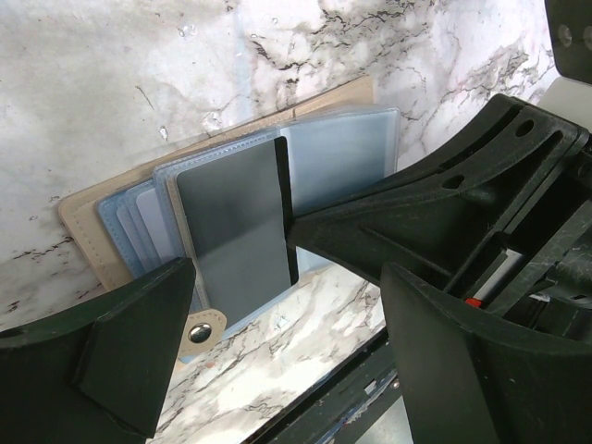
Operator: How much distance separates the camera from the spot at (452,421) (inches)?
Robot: 3.1
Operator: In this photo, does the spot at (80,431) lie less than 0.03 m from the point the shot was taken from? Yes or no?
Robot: No
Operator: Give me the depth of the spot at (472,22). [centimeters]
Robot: 24.0
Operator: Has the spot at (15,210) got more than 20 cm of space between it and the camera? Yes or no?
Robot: No
